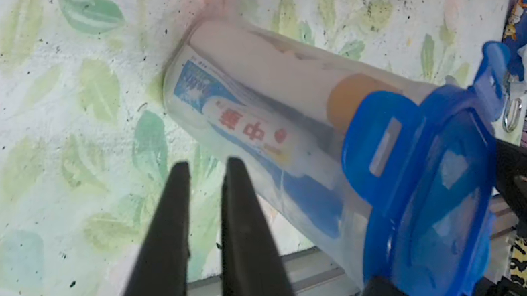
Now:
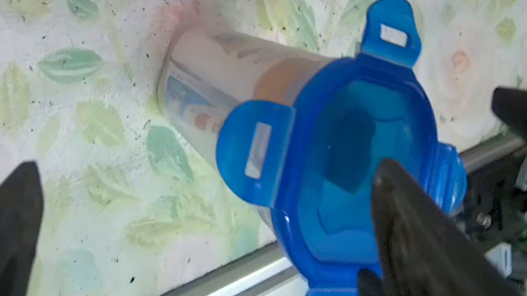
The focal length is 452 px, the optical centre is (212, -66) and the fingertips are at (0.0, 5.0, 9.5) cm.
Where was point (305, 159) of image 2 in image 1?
[419, 174]
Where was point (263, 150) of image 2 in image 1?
[390, 149]
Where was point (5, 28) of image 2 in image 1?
out of view
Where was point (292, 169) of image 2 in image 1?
[408, 180]
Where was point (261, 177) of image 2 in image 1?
[381, 178]
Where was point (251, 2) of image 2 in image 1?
[269, 13]
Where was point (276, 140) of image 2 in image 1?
[403, 142]
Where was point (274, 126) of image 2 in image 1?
[404, 126]
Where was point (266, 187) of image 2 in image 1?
[384, 190]
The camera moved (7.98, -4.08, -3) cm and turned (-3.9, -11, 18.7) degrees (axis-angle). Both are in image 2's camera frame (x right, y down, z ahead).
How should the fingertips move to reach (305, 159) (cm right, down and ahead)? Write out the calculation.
Match in image 1: (419, 174)
Lens distortion: small
Corrected for the turn = (419, 174) rotated by (3.9, 11, -18.7) degrees = (598, 64)
Disparity in x = 598 − 305 = 293 px
Pixels from centre = 598 − 212 = 386 px
Depth = (focal length × move right − pixels from centre × move ahead) / disparity = (452 × 7.98 − 386 × (-3)) / 293 = (3606.96 − (-1158)) / 293 = 4764.96 / 293 = 16.3 cm
Right of the camera ≈ 3.3 cm
Down from the camera ≈ 7.6 cm
Offset = (right, down, depth) − fingertips = (3.3, 7.6, 16.3) − (0.0, 5.0, 9.5) = (3.3, 2.6, 6.8) cm
Is that point where the fingertips would close? no
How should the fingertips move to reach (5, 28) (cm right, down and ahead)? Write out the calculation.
Match in image 1: out of view, so can't triangulate
Depth by eye ≈ 25.2 cm
Right of the camera ≈ -11.6 cm
Down from the camera ≈ 4.9 cm
Offset = (right, down, depth) − fingertips = (-11.6, 4.9, 25.2) − (0.0, 5.0, 9.5) = (-11.6, -0.1, 15.7) cm
Is that point where the fingertips would close? no
